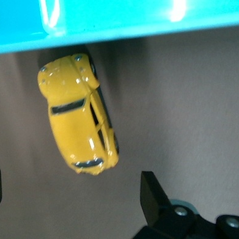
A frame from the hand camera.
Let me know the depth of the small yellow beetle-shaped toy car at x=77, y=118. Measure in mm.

187 mm

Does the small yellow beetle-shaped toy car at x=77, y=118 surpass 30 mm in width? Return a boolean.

True

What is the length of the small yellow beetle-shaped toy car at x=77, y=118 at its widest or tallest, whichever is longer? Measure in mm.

104 mm

